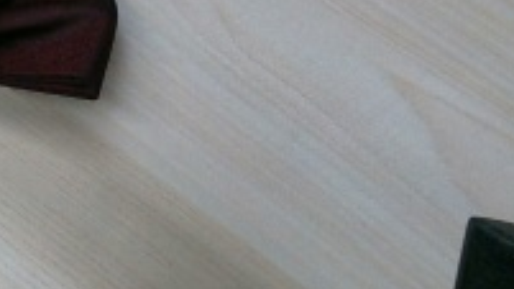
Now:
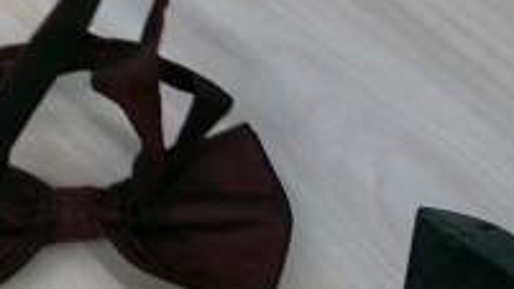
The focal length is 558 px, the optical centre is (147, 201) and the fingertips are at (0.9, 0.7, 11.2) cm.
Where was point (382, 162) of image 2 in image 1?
out of view
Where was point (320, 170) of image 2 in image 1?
out of view
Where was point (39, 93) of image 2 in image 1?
out of view
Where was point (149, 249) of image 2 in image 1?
out of view
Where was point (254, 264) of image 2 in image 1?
[77, 50]
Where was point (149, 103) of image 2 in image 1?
out of view
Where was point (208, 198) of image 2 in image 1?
[36, 4]
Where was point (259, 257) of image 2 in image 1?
[83, 43]
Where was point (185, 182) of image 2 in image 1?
out of view
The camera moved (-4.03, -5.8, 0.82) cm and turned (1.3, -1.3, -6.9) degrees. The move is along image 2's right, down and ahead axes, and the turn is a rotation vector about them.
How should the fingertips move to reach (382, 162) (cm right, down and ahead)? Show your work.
Same point in image 1: out of view, so can't triangulate
Estimated depth ≈ 17.6 cm
Right of the camera = (x - centre x) × depth / focal length = (382 - 147) × 17.6 / 558 = 7.4 cm
Down from the camera = (y - centre y) × depth / focal length = (162 - 201) × 17.6 / 558 = -1.2 cm
Offset = (right, down, depth) - fingertips = (7.4, -1.2, 17.6) - (0.9, 0.7, 11.2) = (6.5, -1.9, 6.4) cm
If I closed now, would that point be between the fingertips? no
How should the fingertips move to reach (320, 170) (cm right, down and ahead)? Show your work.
Same point in image 1: out of view, so can't triangulate
Estimated depth ≈ 17.7 cm
Right of the camera = (x - centre x) × depth / focal length = (320 - 147) × 17.7 / 558 = 5.5 cm
Down from the camera = (y - centre y) × depth / focal length = (170 - 201) × 17.7 / 558 = -1.0 cm
Offset = (right, down, depth) - fingertips = (5.5, -1.0, 17.7) - (0.9, 0.7, 11.2) = (4.6, -1.7, 6.5) cm
If I closed now, would that point be between the fingertips? no
